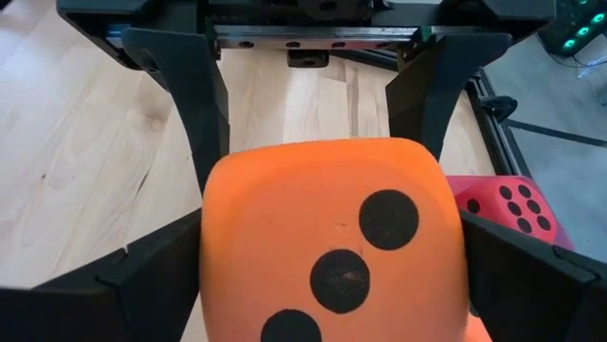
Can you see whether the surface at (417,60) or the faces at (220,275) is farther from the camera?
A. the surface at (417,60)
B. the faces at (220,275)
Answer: A. the surface at (417,60)
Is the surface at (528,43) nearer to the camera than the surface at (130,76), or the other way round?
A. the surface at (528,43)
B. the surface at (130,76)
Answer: B. the surface at (130,76)
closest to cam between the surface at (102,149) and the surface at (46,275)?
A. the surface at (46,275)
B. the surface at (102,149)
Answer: A. the surface at (46,275)
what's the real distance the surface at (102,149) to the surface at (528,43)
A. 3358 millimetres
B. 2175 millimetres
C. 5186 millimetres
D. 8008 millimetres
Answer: A. 3358 millimetres
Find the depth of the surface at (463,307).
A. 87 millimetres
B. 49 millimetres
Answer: A. 87 millimetres
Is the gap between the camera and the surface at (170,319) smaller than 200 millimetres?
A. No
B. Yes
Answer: B. Yes
